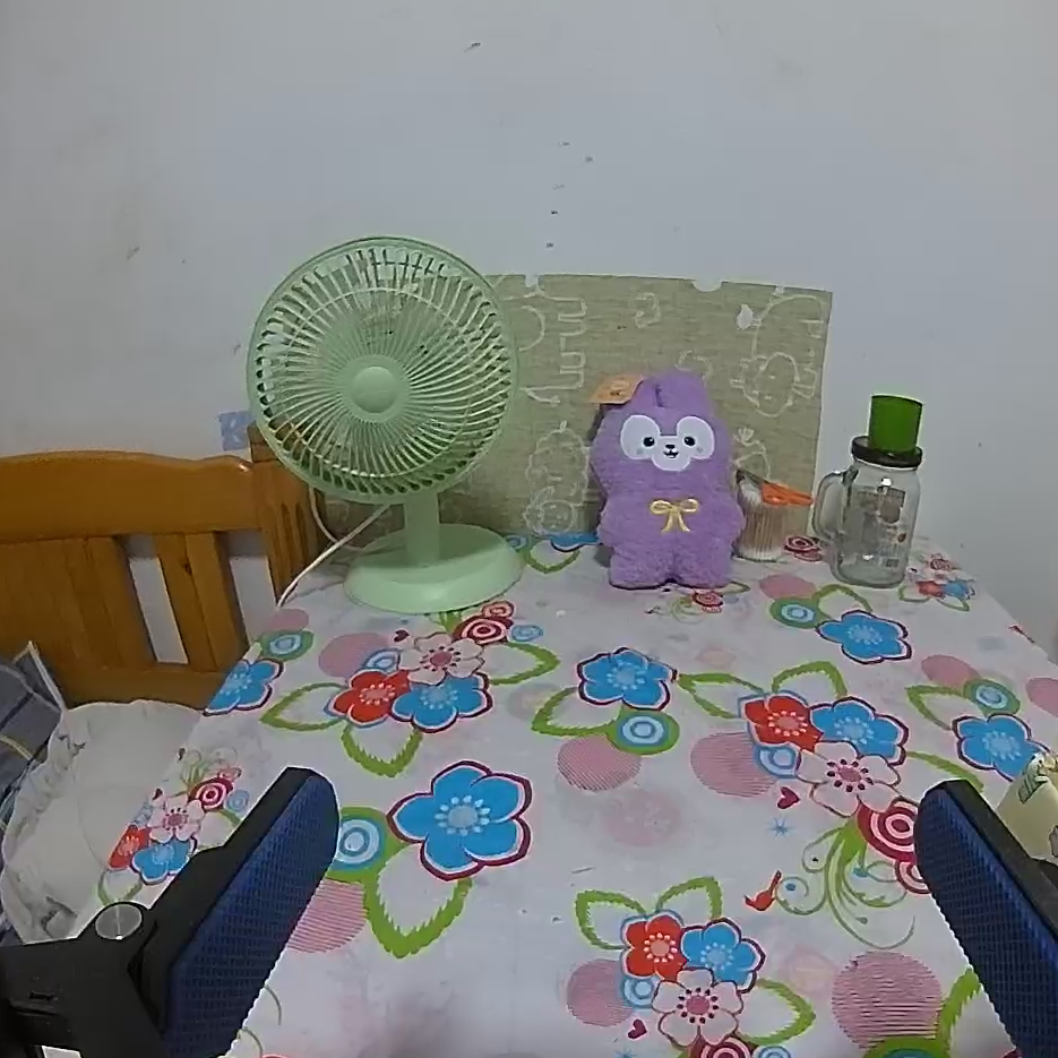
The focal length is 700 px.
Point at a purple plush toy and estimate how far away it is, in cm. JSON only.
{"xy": [669, 496], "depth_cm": 63.9}
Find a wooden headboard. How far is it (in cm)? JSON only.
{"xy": [50, 556], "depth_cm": 69.4}
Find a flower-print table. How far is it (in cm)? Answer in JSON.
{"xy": [570, 805], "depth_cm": 39.5}
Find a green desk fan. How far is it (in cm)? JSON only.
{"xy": [389, 420], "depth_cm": 48.8}
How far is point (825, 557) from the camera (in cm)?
73.5
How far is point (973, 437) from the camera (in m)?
0.760
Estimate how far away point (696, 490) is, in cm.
64.5
